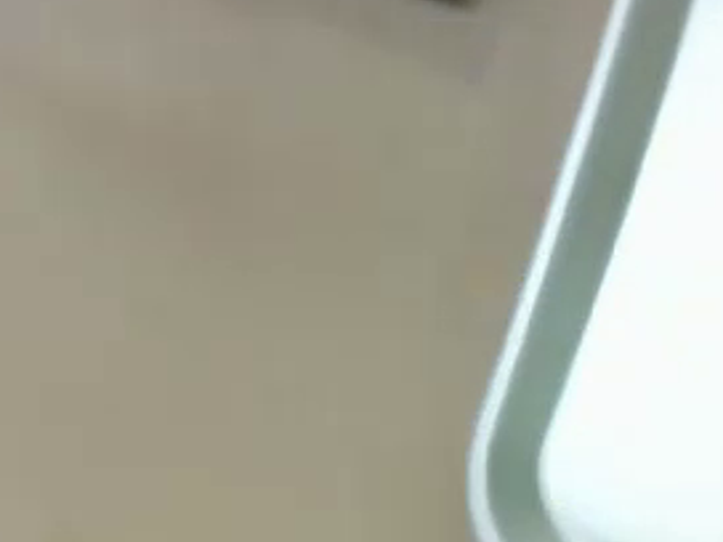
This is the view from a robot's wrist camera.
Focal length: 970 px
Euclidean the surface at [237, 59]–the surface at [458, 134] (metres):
0.095
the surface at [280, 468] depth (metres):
0.354
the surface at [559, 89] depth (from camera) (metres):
0.304
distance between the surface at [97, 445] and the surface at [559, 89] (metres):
0.239
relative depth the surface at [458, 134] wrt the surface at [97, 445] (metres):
-0.078
